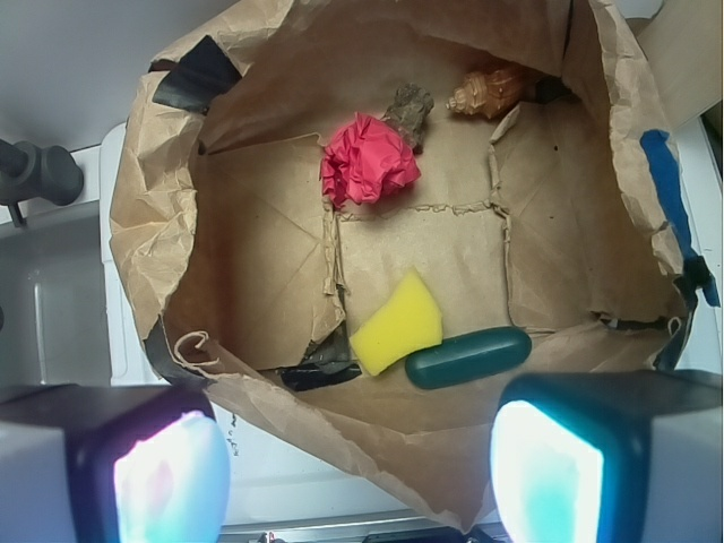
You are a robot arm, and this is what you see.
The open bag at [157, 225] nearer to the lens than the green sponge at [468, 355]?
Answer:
yes
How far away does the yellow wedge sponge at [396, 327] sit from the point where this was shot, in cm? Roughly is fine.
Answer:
around 21 cm
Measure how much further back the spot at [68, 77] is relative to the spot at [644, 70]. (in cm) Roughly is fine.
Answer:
around 9 cm
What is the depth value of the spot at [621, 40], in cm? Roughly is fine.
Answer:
around 13 cm
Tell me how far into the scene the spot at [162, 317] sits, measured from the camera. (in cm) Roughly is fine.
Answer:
around 13 cm
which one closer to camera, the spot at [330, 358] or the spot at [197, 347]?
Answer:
the spot at [197, 347]
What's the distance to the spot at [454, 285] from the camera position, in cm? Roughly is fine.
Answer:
around 24 cm
